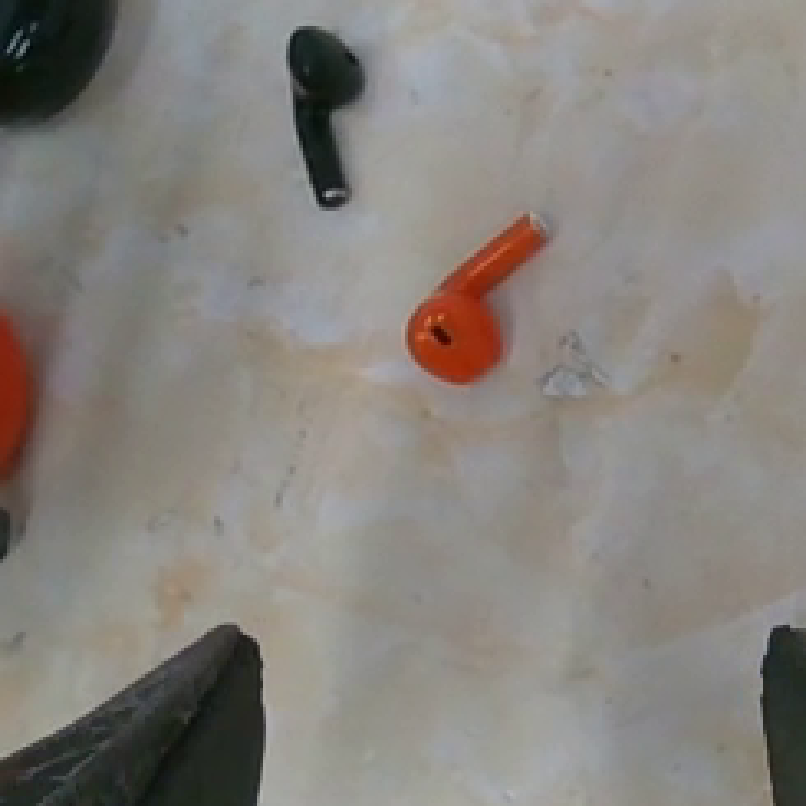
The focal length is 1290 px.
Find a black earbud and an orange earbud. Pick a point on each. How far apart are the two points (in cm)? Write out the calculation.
Black earbud: pixel (324, 64), depth ~ 23.5 cm
Orange earbud: pixel (455, 333), depth ~ 21.9 cm
Offset in the image plane ~ 5.7 cm
Depth offset = 23.5 - 21.9 = 1.6 cm
Distance = sqrt(offset in the image plane**2 + depth offset**2) = sqrt(5.7**2 + 1.6**2) = 5.9 cm
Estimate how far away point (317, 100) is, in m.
0.239
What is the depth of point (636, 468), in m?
0.217
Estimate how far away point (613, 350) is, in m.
0.220
